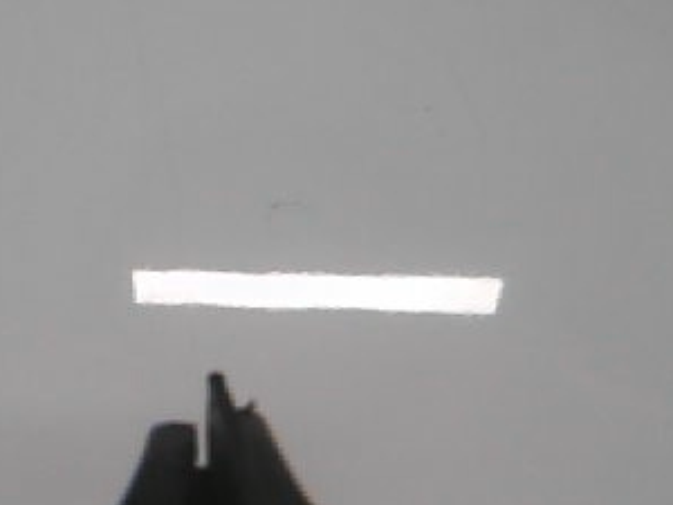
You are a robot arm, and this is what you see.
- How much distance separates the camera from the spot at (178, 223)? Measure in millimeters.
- ~333 millimeters.
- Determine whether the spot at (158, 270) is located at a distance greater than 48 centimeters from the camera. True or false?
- False.
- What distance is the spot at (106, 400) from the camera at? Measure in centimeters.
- ~32.6 centimeters.
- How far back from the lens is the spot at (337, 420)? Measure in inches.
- ~13.1 inches.
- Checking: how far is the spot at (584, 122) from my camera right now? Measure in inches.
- ~13.8 inches.
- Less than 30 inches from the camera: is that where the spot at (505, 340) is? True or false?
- True.
